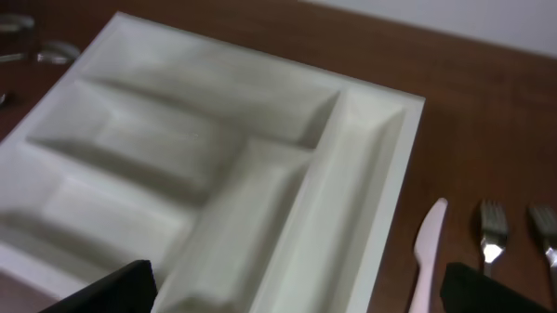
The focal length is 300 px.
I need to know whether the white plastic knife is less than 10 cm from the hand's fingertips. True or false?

false

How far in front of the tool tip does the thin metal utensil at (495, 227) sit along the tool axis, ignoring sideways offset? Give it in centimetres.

19.9

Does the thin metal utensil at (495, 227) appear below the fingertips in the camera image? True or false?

false

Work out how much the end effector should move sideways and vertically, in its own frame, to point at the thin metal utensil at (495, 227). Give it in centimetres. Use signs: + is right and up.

[21.7, -12.5]

